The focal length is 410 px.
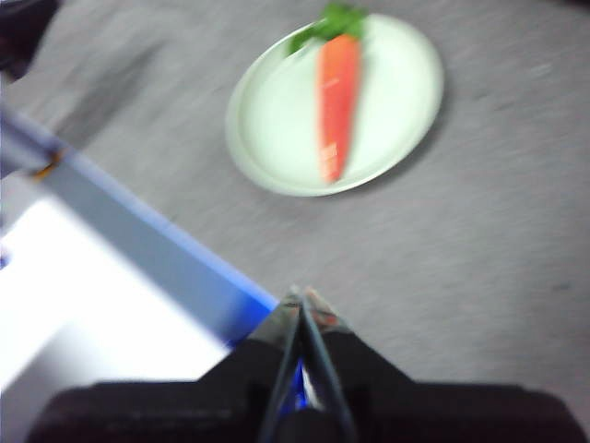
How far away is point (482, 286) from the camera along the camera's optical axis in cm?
31.9

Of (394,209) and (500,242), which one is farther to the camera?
(394,209)

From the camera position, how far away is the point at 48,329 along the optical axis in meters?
0.412

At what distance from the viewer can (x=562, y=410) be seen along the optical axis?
0.055 m

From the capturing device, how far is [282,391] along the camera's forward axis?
0.302ft

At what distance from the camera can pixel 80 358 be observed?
0.390 m

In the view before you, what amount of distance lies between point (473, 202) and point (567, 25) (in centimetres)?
19.8

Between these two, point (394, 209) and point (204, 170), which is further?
point (204, 170)

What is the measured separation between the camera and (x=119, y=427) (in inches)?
2.07

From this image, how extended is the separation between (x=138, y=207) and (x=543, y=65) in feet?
1.360

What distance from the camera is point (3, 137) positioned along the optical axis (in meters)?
0.474

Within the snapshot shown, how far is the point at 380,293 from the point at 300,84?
23.9 centimetres

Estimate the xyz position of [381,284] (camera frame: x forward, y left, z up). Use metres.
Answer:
(0.341, -0.065, -0.053)

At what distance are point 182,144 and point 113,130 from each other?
0.100 meters

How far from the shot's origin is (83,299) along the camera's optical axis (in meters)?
0.415

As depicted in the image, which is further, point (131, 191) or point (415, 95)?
point (131, 191)

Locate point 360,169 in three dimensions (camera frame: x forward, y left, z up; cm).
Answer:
(38.1, -5.4, 4.7)

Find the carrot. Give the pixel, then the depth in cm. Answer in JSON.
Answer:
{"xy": [336, 92], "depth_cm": 38.5}
